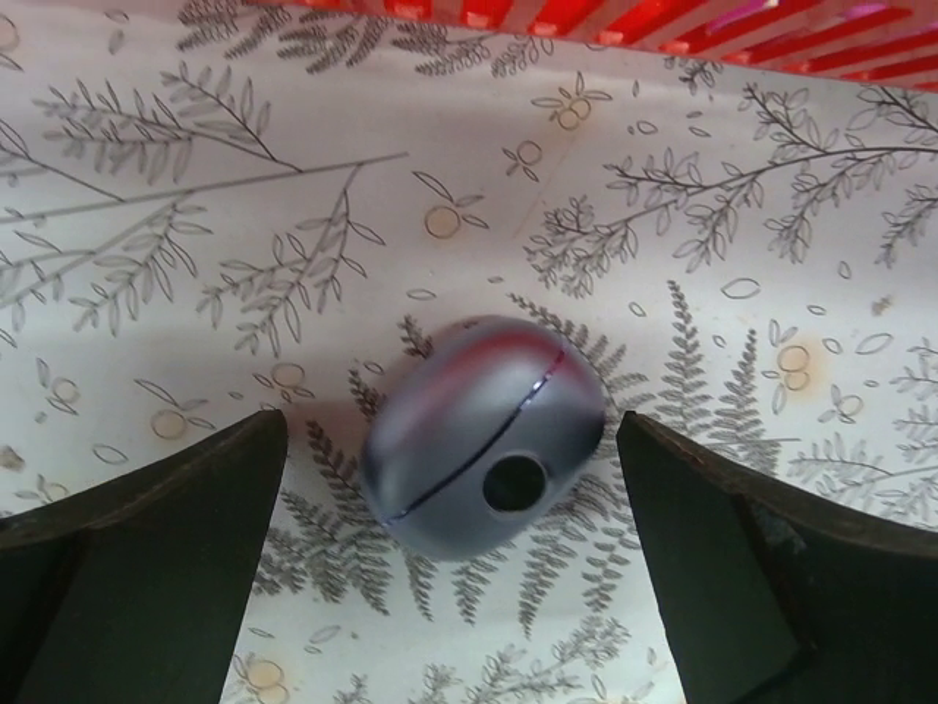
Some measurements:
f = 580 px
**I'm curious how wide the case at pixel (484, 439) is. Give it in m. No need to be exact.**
0.06 meters

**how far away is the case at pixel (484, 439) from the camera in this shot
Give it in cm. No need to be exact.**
13 centimeters

